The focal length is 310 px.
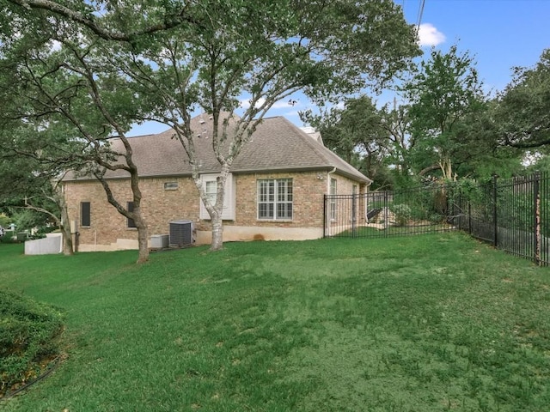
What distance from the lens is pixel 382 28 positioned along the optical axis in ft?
32.4

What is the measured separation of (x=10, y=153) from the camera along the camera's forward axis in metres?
12.0

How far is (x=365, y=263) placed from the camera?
292 inches

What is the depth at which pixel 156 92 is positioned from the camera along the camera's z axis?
1172 centimetres

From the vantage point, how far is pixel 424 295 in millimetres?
4875

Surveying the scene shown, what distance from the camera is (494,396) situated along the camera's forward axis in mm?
2604

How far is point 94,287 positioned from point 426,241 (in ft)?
32.4

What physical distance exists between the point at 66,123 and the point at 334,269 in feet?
45.9

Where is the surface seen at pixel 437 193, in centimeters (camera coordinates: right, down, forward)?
(766, -59, 1470)

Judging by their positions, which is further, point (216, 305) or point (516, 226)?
point (516, 226)

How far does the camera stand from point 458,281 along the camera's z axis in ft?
17.7

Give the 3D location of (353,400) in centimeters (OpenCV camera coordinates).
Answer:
(68, 169, 272)

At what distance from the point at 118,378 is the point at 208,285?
3.75 meters

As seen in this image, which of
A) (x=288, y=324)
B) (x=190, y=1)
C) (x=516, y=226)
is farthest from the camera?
(x=516, y=226)

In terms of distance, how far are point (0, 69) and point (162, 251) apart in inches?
332

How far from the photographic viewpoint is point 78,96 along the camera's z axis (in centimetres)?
1136

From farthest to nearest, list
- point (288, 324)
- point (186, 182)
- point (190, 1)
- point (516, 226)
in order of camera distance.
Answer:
point (186, 182), point (516, 226), point (190, 1), point (288, 324)

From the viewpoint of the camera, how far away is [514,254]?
22.6 ft

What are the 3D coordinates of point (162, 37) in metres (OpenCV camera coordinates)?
(-2.19, -3.30, 6.12)

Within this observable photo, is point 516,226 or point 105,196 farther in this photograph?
point 105,196

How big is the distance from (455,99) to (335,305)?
18.7 m

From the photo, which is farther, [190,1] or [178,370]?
[190,1]

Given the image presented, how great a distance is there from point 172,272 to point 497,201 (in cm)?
882
